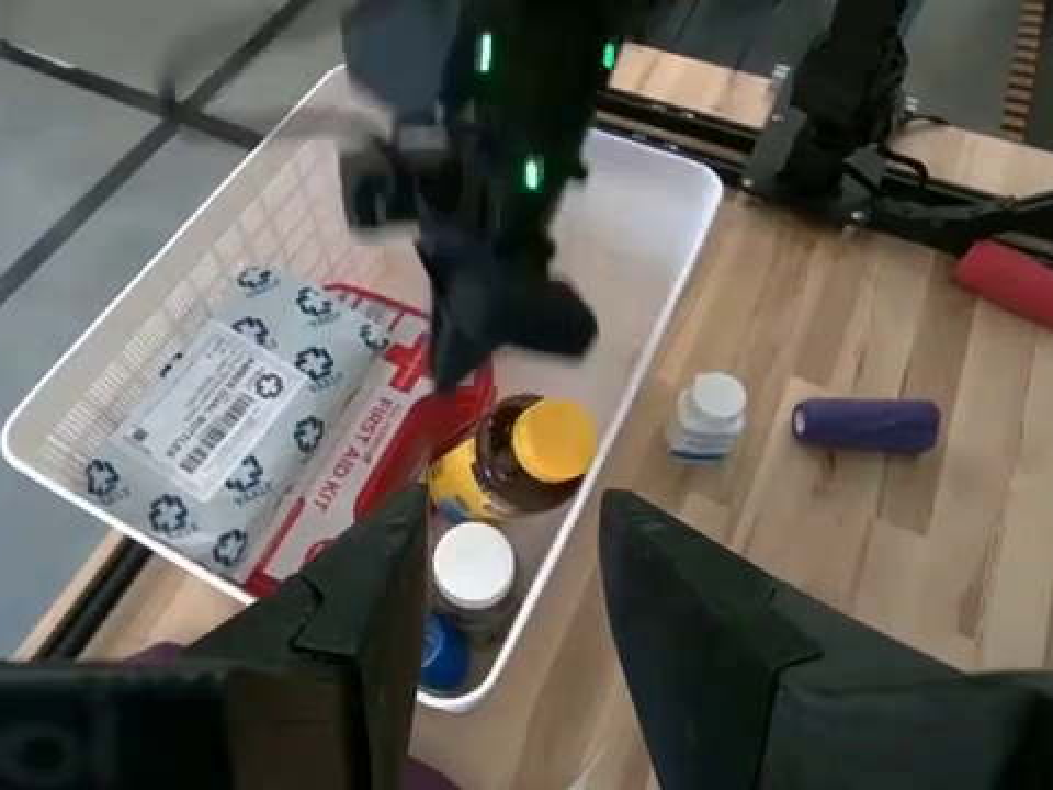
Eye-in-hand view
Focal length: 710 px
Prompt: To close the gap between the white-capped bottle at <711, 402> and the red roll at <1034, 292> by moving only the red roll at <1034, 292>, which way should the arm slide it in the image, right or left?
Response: left

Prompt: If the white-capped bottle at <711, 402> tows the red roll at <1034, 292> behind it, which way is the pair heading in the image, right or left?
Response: left

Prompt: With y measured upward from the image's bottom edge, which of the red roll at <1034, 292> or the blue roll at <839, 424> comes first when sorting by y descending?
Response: the red roll

